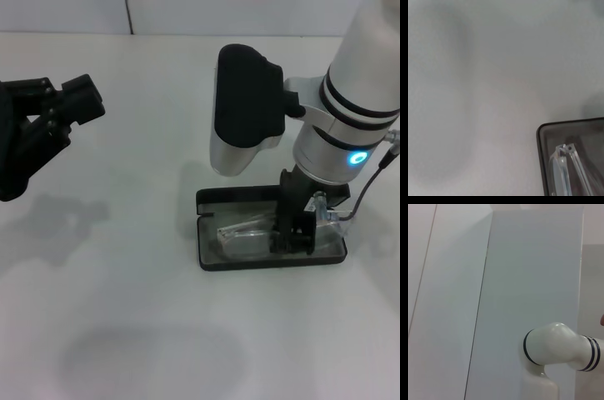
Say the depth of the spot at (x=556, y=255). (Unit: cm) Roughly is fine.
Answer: Estimated at 102 cm.
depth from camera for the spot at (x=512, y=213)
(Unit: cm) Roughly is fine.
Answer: Looks like 112 cm.
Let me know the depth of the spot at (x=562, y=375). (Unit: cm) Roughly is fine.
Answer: Estimated at 90 cm.
